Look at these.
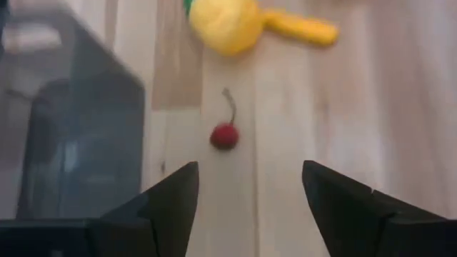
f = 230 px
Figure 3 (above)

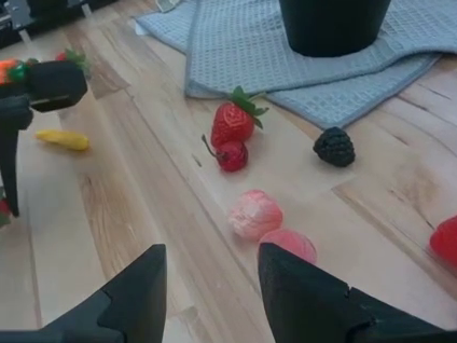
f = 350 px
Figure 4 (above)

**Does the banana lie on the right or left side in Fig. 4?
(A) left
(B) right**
A

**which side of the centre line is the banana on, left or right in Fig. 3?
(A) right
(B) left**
A

